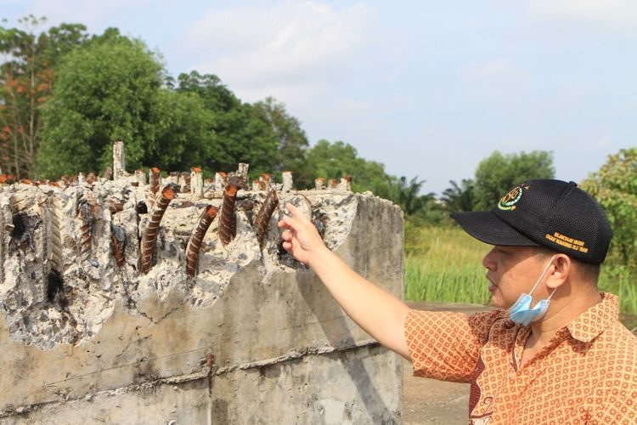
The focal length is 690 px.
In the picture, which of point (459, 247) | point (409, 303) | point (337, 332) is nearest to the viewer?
point (337, 332)

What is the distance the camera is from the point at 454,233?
18.5 meters

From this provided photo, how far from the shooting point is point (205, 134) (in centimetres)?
2291

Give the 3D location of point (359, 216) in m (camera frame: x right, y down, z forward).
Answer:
(0.19, 0.02, 3.15)

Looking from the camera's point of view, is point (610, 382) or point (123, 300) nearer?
point (610, 382)

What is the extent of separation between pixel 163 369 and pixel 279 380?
0.56 meters

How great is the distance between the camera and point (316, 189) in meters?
3.33

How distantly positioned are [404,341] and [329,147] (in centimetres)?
4681

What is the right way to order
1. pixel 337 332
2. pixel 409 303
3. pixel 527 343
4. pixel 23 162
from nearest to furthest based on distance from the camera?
1. pixel 527 343
2. pixel 337 332
3. pixel 409 303
4. pixel 23 162

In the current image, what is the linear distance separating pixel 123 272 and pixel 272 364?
756 millimetres

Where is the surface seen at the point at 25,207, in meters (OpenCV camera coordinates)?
(-0.95, -0.02, 2.22)

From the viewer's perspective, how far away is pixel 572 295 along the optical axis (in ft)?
6.44

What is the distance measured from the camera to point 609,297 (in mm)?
1996

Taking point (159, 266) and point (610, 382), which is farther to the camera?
point (159, 266)

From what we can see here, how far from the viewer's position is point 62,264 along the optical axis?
2.32m

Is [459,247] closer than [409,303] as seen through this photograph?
No

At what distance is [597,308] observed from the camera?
6.23 feet

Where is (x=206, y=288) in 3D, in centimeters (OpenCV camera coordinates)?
(-42, 29, 259)

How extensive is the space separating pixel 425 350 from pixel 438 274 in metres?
8.85

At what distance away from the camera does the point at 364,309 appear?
8.05 ft

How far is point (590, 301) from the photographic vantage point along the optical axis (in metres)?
1.96

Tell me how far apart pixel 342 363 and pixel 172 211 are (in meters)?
1.08

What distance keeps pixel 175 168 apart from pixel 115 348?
19.4 metres
